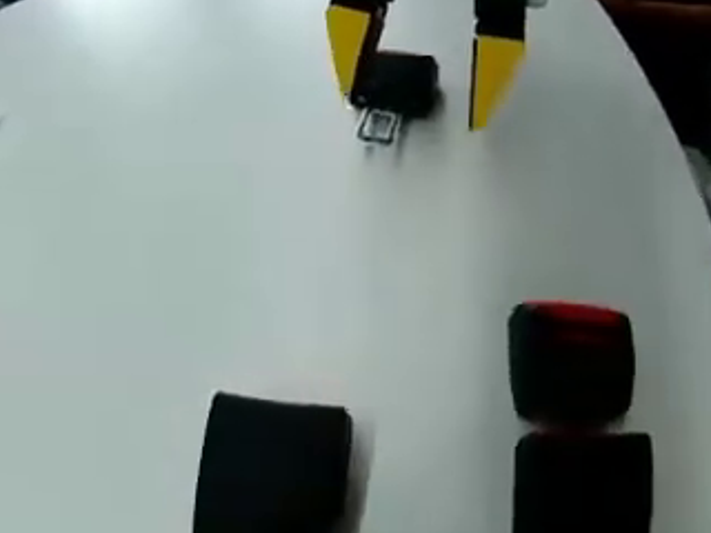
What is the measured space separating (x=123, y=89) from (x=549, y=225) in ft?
1.03

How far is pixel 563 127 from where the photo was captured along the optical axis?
0.883 feet

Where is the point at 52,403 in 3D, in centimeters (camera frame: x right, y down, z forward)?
(-14.4, 6.2, 18.4)

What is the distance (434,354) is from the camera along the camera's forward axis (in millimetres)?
193

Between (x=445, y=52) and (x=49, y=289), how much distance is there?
0.993ft

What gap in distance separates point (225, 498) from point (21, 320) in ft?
0.55

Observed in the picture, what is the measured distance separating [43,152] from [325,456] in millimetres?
304

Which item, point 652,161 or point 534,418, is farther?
point 652,161

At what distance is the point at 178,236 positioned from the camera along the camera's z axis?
23.2cm

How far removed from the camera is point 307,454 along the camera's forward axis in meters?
0.14

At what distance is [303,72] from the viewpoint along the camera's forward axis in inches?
12.09

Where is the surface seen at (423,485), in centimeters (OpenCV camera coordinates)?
(2.7, 8.1, 16.3)

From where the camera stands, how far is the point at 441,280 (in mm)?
211

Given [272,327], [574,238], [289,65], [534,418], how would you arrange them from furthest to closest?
[289,65] > [574,238] > [272,327] > [534,418]

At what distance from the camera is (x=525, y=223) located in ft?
0.75

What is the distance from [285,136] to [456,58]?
0.14m

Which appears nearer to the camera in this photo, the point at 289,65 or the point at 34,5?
the point at 289,65

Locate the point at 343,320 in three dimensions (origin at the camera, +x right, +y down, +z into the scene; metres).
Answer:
(-0.005, 0.023, 0.202)

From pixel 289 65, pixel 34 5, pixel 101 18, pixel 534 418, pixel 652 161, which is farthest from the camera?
pixel 34 5

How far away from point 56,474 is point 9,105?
36.4 centimetres

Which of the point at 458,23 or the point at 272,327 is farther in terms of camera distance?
the point at 458,23

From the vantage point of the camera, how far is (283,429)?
14.9cm

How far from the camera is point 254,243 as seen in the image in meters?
0.23
